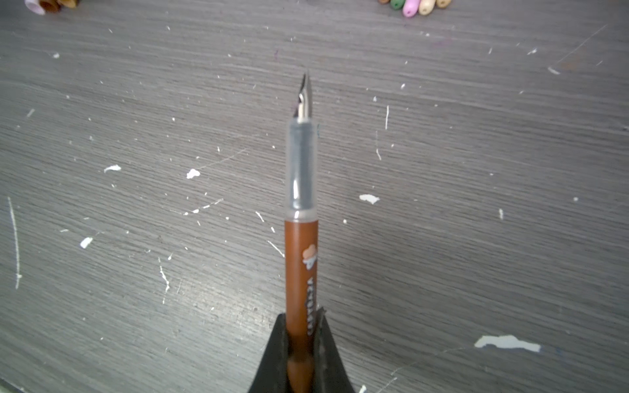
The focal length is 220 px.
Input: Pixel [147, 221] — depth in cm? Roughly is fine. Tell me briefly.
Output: About 18 cm from the camera.
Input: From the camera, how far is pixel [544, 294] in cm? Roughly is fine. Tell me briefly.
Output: 13 cm.
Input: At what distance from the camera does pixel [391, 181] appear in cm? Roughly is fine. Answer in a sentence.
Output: I'd say 15 cm.
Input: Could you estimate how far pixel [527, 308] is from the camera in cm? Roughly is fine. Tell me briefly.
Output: 13 cm.
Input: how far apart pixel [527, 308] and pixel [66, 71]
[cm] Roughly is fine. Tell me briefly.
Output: roughly 41 cm
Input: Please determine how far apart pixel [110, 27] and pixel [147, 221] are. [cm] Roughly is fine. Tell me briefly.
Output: Roughly 18 cm in a straight line.
